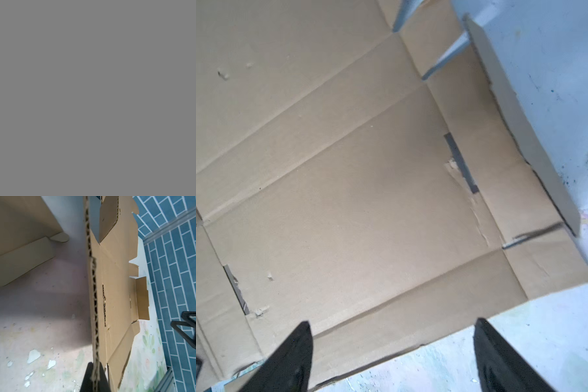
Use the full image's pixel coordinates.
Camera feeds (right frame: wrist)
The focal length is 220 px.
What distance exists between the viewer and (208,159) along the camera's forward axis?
219mm

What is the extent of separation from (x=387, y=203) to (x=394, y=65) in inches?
4.23

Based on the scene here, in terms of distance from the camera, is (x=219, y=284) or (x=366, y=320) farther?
(x=219, y=284)

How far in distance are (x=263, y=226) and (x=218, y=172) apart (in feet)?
0.22

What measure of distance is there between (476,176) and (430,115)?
0.06 metres

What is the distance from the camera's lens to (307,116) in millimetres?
200

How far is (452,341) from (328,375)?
13.4 centimetres

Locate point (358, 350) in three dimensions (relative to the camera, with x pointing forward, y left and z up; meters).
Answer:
(0.211, 0.033, -0.142)

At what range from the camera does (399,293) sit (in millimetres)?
200

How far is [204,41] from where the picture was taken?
200mm

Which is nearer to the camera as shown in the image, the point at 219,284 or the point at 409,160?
the point at 409,160

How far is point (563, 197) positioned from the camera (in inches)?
7.09

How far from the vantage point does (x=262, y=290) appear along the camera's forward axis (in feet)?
0.74

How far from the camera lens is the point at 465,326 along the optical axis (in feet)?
0.65

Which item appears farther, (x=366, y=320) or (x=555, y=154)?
(x=366, y=320)

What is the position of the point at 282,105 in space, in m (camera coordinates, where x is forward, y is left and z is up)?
(0.201, 0.099, 0.076)

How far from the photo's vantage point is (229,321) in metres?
0.23
